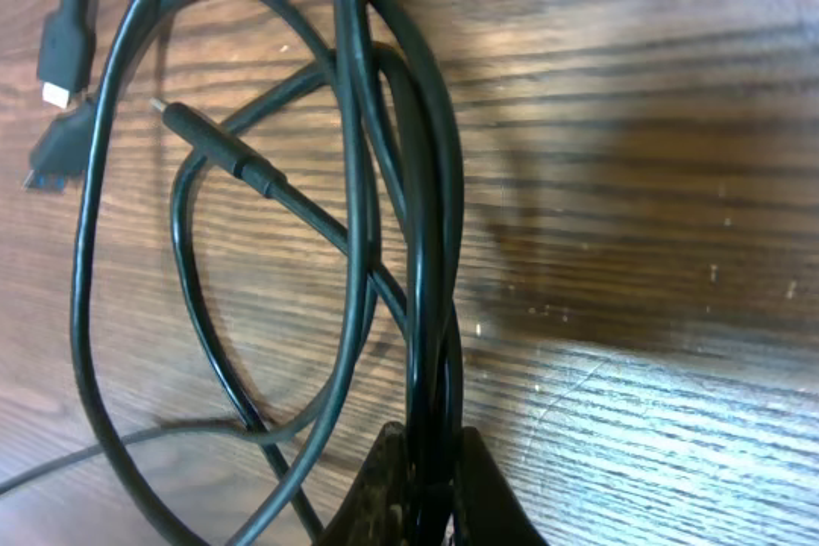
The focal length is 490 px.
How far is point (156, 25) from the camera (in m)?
0.148
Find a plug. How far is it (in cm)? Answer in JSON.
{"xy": [59, 153], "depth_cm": 17.2}
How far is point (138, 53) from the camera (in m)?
0.155
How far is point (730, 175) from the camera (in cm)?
8.9
